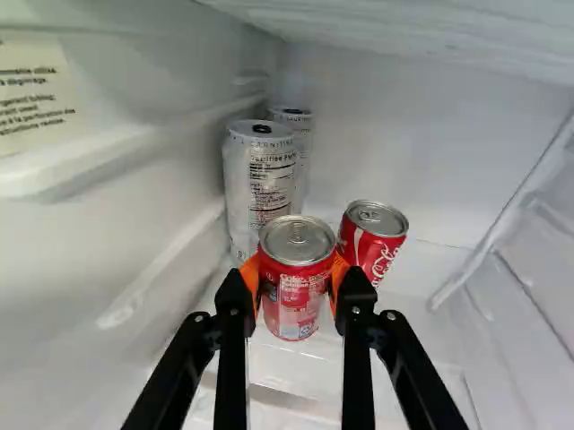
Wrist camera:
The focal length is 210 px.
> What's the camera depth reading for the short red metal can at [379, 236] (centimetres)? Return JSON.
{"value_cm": 17.1}
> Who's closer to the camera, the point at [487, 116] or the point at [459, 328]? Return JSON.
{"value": "point at [487, 116]"}
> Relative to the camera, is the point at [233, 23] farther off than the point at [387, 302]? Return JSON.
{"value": false}
